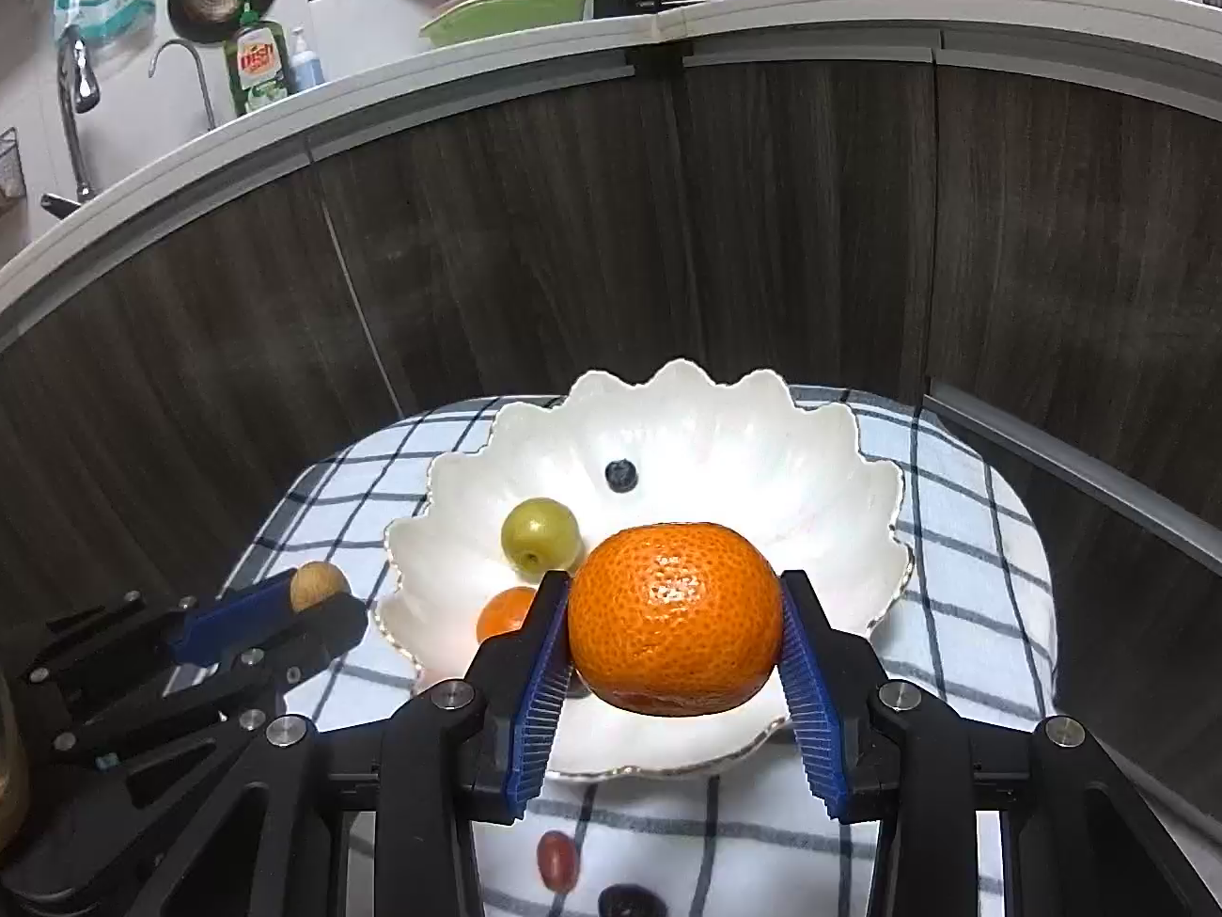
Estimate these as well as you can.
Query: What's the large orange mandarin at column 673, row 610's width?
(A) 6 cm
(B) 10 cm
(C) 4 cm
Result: C
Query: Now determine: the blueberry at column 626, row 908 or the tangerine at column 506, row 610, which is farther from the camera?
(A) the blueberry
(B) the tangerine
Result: B
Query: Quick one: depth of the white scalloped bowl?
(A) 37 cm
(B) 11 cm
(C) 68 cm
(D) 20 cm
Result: A
